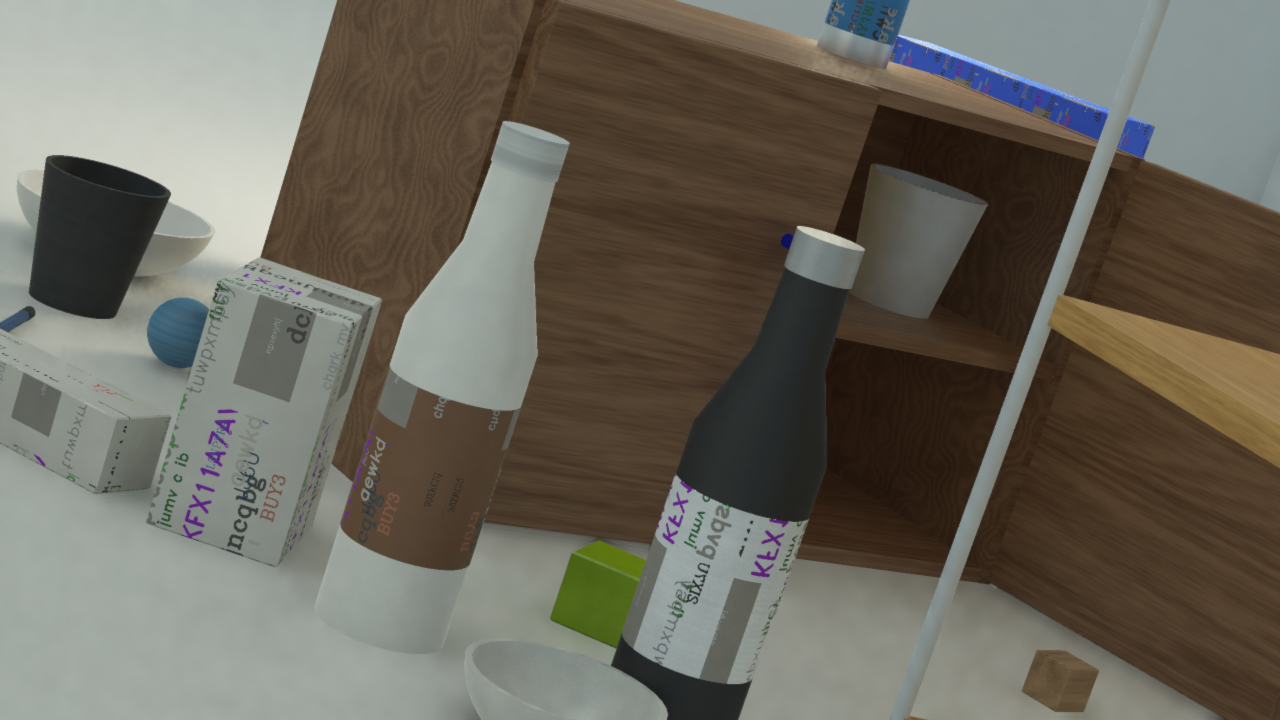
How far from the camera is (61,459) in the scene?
121.7 cm

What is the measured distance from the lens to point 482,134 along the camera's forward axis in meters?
1.31

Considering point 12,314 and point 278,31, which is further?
point 278,31

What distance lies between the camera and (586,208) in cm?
133.0

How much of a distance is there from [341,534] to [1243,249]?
0.60m

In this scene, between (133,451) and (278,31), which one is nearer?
(133,451)

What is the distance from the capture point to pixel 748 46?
139.8 centimetres

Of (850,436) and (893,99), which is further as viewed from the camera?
(850,436)

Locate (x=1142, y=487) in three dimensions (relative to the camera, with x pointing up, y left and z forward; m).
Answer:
(-0.074, -0.292, 1.515)

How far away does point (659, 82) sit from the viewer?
52.23 inches

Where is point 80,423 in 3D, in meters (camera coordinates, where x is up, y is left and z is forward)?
(-0.029, 0.260, 1.211)

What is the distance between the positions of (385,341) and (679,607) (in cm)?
32.3

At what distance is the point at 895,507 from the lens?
1.66 m

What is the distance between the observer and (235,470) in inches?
46.58

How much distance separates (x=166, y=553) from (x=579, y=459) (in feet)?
0.94

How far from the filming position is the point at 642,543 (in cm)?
143.1

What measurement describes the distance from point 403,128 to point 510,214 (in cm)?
28.4
